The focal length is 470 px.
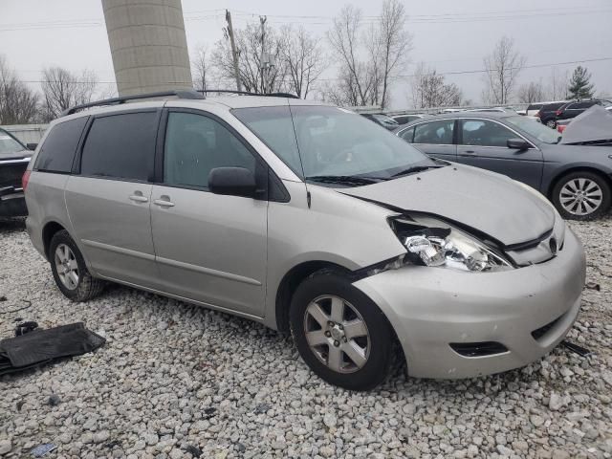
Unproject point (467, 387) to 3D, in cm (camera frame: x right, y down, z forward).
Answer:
(94, 93, 277)

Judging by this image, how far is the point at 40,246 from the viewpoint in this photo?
474 cm

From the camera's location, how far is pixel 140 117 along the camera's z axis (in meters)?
3.79

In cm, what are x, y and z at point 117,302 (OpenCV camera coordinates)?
(-180, 70, 450)

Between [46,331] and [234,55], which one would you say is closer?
[46,331]

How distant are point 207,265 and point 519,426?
6.90 ft

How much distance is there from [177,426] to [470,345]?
1.66 metres

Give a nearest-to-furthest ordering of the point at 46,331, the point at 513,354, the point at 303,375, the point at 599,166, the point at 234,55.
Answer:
the point at 513,354 < the point at 303,375 < the point at 46,331 < the point at 599,166 < the point at 234,55

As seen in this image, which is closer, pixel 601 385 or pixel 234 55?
pixel 601 385

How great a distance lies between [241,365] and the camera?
3209 millimetres

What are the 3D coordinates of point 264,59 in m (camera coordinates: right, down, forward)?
(-2.45, -10.00, 27.83)

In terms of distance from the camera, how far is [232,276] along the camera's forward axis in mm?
3150

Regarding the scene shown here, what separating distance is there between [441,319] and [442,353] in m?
0.20

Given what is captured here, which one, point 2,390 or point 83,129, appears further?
point 83,129

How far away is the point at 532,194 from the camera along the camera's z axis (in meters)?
3.31

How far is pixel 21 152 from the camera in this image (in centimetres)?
864

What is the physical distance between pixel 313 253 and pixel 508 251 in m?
1.04

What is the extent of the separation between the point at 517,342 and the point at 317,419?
3.73 feet

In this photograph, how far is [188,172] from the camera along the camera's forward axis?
341cm

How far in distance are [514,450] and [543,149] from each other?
212 inches

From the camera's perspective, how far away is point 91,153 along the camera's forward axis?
4141mm

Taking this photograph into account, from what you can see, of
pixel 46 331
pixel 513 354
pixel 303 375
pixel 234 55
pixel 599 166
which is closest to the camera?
pixel 513 354

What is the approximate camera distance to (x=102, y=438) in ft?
8.51
